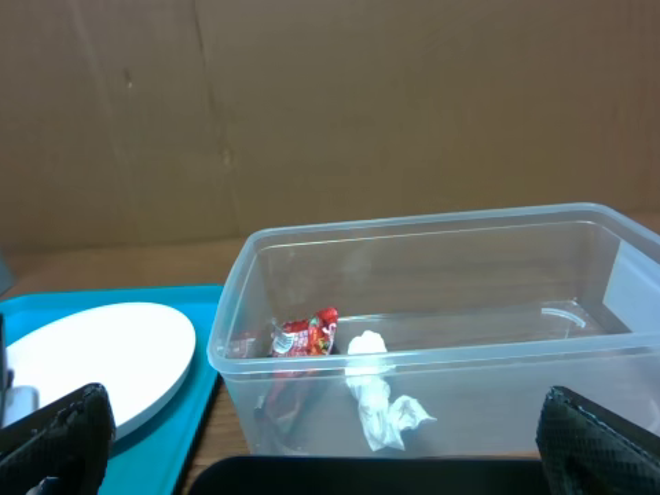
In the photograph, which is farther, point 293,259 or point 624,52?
point 624,52

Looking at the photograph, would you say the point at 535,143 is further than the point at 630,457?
Yes

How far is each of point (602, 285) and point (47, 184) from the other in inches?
27.04

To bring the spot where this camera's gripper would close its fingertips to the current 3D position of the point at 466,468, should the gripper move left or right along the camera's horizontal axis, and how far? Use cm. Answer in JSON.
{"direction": "right", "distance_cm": 7.7}

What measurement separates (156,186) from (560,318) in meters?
0.521

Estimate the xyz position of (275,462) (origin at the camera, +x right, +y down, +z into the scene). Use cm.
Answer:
(-3.1, 12.4, 25.7)

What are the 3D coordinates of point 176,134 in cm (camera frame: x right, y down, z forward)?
(-20.2, -14.9, 58.3)

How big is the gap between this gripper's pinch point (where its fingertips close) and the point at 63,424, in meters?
0.049

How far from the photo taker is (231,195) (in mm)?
622

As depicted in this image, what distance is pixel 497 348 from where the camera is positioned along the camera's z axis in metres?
0.248

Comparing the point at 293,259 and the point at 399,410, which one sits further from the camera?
the point at 293,259

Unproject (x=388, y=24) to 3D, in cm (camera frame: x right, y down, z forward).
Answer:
(6.9, -26.3, 52.3)

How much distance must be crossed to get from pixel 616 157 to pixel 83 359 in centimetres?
67.6

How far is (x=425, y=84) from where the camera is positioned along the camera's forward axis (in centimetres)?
55.3

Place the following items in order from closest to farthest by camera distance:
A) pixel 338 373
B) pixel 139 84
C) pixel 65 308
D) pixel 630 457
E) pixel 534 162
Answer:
pixel 630 457
pixel 338 373
pixel 65 308
pixel 139 84
pixel 534 162

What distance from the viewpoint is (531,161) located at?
0.597 metres

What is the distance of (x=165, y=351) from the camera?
40.2cm

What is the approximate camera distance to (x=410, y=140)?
586mm

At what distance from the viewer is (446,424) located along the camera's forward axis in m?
0.281

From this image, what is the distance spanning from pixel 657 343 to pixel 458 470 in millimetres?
127

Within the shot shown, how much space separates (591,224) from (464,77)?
0.253 meters

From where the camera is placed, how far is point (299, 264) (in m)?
0.415

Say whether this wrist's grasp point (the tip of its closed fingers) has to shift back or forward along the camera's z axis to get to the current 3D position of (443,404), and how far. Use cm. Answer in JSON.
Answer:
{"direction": "forward", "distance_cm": 17.7}

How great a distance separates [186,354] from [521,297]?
0.319 metres

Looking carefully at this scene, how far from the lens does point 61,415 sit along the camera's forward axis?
7.8cm

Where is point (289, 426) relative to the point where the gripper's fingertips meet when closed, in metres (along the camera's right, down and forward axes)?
(-0.024, 0.080, 0.188)

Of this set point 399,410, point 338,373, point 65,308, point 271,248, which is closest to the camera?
point 338,373
